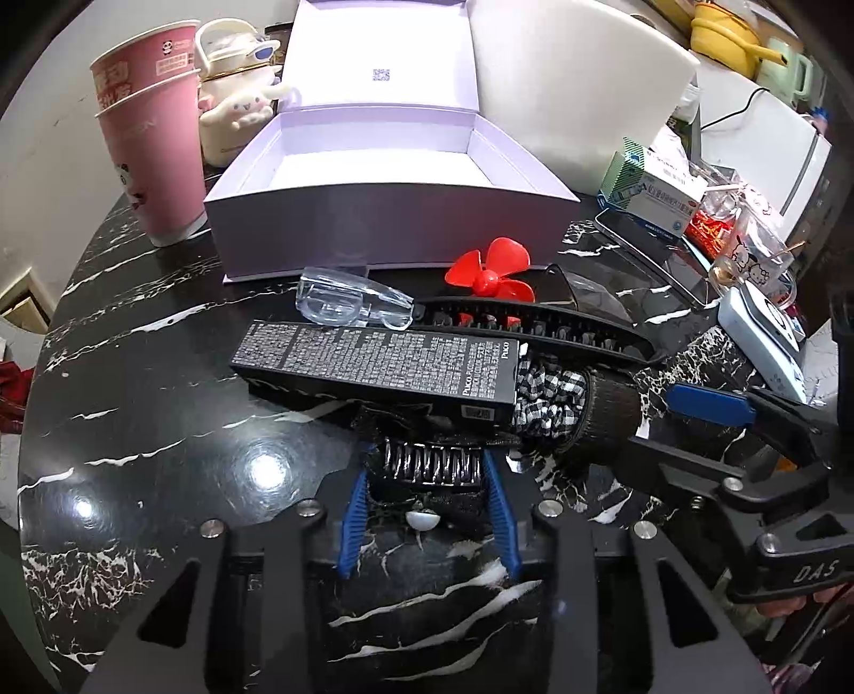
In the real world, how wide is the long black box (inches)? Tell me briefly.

Best guess: 1.1 inches.

